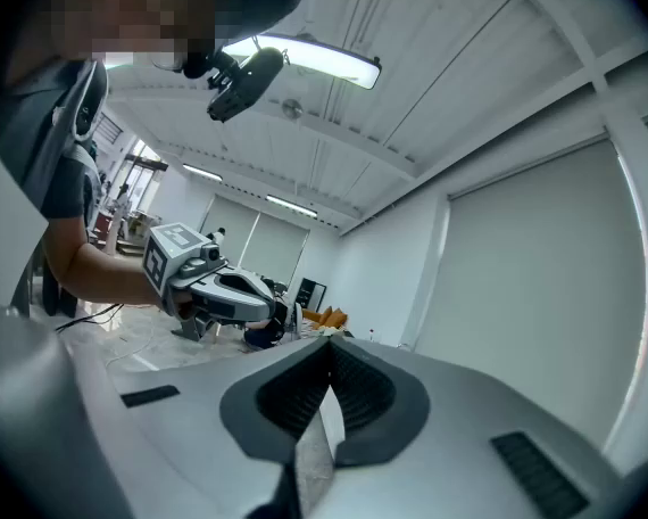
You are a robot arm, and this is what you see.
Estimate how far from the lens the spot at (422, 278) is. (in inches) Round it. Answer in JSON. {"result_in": 33}
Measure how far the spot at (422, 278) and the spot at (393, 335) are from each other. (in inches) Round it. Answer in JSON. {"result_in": 15}
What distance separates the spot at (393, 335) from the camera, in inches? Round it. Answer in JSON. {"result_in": 36}
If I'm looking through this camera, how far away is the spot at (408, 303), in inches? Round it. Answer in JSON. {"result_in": 35}
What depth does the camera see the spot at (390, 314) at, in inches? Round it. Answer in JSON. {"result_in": 39}
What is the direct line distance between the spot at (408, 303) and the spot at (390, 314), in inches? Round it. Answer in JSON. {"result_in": 6}
